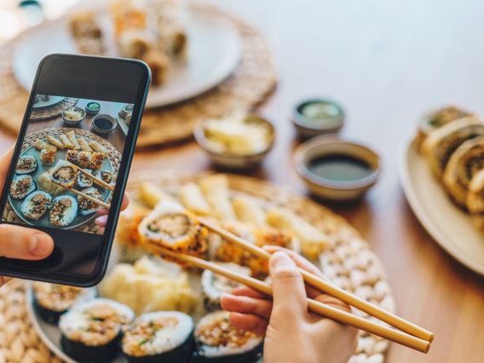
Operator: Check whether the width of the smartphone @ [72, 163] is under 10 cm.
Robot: Yep.
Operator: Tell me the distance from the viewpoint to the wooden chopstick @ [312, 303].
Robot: 54 cm.
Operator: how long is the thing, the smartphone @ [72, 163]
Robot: 15 cm.
